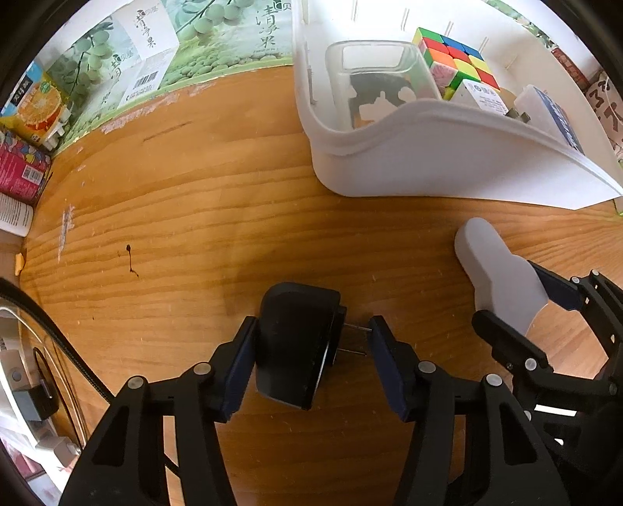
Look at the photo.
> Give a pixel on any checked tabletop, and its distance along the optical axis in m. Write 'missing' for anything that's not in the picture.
missing
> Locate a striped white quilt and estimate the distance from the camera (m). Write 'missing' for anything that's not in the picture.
missing
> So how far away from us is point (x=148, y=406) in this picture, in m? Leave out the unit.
0.055
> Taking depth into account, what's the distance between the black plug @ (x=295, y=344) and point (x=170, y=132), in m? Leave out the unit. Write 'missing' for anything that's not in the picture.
0.177
